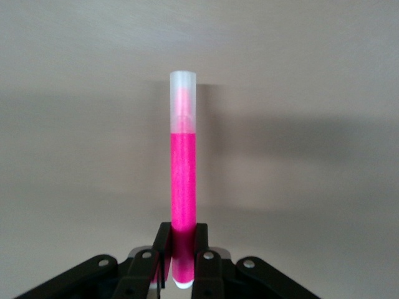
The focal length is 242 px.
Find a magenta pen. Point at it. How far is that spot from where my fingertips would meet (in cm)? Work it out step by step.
Where the fingertips would meet: at (185, 238), depth ~ 16.4 cm
Magenta pen: at (182, 181), depth ~ 14.5 cm
Forward = object depth - fingertip depth = 14.5 - 16.4 = -1.9 cm
Right of the fingertips ~ 0.0 cm
Down from the fingertips ~ -4.1 cm
Straight-line distance = sqrt(forward**2 + right**2 + down**2) = sqrt((-1.9)**2 + 0.0**2 + (-4.1)**2) = 4.5 cm
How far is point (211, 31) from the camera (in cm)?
16.2
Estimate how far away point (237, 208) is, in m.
0.199
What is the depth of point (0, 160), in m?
0.208
